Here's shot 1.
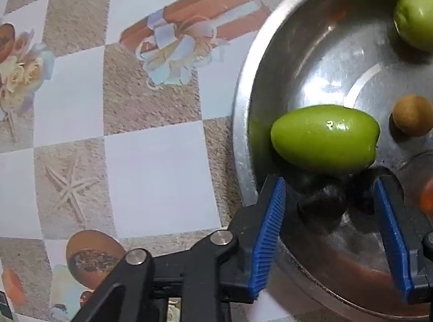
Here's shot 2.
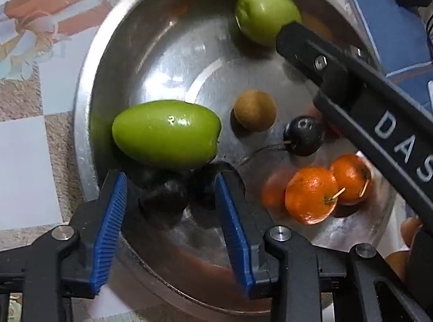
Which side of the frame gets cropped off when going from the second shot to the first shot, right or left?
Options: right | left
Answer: right
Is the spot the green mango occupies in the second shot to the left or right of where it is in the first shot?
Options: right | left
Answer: left
